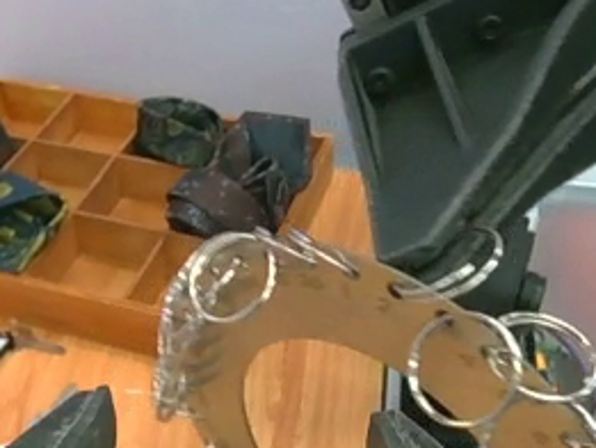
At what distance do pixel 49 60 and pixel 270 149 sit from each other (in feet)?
0.913

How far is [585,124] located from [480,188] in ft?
0.122

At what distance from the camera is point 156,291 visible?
2.303 ft

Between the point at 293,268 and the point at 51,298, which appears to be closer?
the point at 293,268

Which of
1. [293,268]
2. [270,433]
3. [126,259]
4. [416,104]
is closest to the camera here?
[293,268]

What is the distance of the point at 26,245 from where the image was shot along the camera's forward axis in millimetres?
684

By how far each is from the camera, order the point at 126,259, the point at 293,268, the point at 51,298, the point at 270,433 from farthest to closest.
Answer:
1. the point at 126,259
2. the point at 51,298
3. the point at 270,433
4. the point at 293,268

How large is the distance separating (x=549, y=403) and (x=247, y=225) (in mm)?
519

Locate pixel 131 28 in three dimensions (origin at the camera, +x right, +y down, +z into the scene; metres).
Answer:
(-0.158, -0.183, 0.852)

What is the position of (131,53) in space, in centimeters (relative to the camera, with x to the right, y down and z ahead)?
(-16.1, -16.2, 86.7)

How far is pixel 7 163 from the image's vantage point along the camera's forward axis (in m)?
0.768

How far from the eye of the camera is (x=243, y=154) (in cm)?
74.5

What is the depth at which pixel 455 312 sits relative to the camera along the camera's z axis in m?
0.183

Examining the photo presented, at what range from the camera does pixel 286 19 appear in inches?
32.70

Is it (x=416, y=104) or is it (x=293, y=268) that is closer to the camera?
(x=293, y=268)

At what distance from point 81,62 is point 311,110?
23.1cm

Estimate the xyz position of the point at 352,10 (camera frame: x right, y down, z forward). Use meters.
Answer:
(0.014, -0.056, 0.246)

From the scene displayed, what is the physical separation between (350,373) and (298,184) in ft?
0.551

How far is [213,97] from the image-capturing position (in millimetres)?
886

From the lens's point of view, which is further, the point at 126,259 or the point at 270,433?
the point at 126,259

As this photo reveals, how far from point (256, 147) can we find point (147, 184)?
0.363 ft

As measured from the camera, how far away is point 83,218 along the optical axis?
72.1cm

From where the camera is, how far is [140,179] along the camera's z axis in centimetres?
78.9
